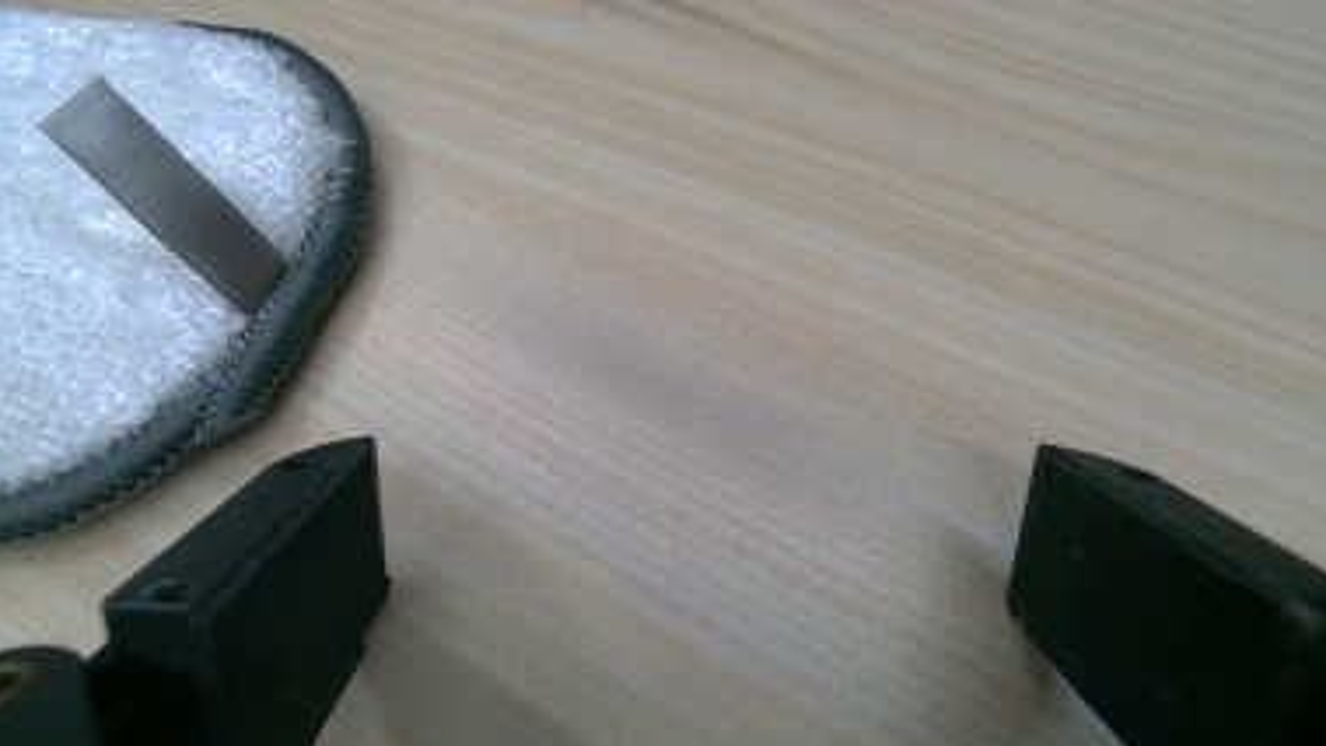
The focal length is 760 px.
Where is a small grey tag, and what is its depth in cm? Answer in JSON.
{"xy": [96, 127], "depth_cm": 10.8}
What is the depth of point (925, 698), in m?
0.096
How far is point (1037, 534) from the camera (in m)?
0.084
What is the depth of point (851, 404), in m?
0.116
